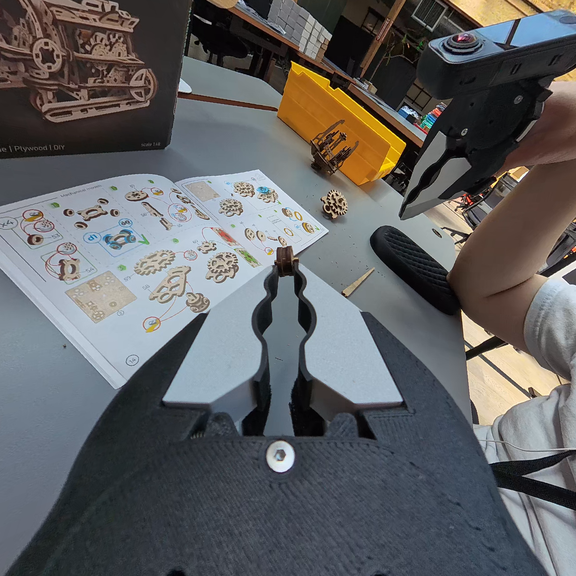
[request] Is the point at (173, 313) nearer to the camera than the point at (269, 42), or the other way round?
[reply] The point at (173, 313)
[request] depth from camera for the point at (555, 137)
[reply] 8.6 in
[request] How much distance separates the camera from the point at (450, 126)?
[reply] 10.0 in
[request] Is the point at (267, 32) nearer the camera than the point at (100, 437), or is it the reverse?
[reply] The point at (100, 437)
